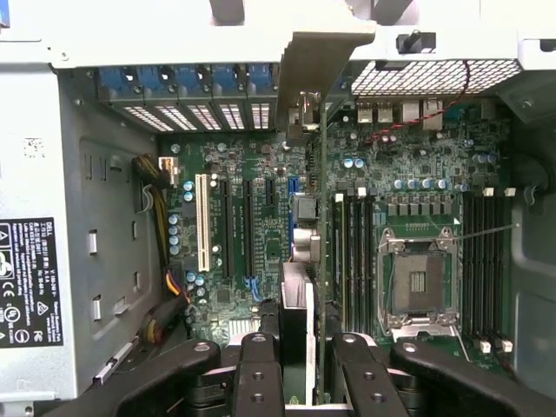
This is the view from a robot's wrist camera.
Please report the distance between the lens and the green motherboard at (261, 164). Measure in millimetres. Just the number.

312

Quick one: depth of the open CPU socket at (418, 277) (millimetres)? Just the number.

321

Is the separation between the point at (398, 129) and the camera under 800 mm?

Yes

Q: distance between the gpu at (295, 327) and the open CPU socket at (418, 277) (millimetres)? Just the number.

241

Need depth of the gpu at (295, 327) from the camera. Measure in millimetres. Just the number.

118

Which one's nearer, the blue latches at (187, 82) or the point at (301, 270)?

point at (301, 270)

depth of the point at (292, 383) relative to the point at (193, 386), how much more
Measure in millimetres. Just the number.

21

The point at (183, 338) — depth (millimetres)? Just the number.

290

